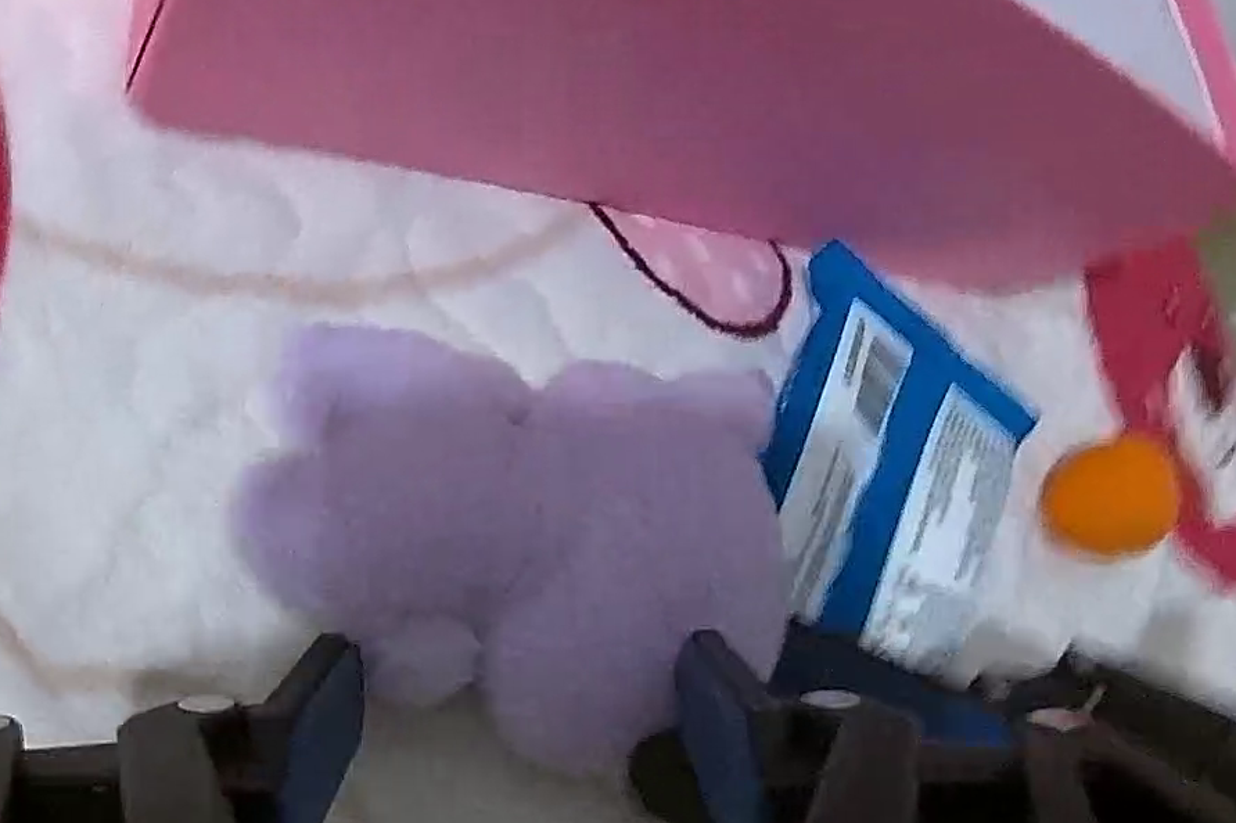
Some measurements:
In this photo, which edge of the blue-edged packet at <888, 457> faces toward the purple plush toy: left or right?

Left

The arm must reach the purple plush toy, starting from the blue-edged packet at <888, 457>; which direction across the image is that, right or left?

Left

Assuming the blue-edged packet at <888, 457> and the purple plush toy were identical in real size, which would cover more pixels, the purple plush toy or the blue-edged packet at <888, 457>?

The purple plush toy

